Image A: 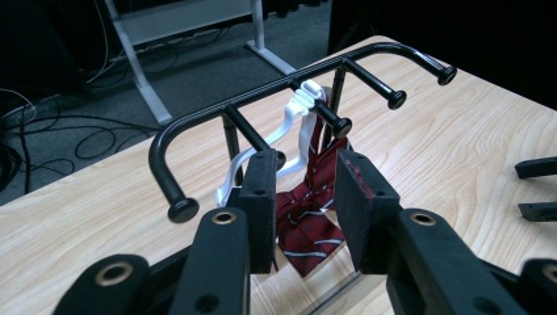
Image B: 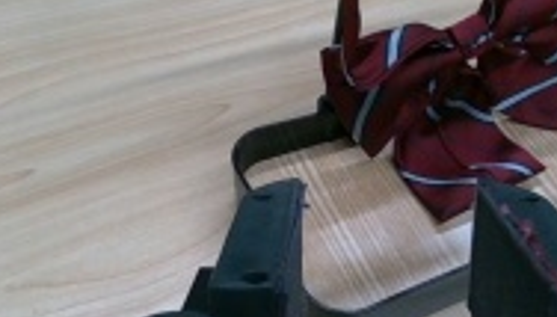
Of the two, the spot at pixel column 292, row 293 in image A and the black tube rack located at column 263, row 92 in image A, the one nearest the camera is the black tube rack located at column 263, row 92 in image A.
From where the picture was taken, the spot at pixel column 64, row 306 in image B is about 25.1 cm away.
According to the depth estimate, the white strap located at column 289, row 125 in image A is 17.0 cm from the camera.
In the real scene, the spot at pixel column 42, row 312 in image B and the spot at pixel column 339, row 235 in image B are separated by 12.0 cm, point to point.
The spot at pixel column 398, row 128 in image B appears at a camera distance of 28.8 cm.
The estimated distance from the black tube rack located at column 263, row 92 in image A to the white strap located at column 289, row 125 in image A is 2.5 cm.
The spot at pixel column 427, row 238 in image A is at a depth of 6.2 cm.
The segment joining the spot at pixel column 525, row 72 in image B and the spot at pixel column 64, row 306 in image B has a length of 23.1 cm.
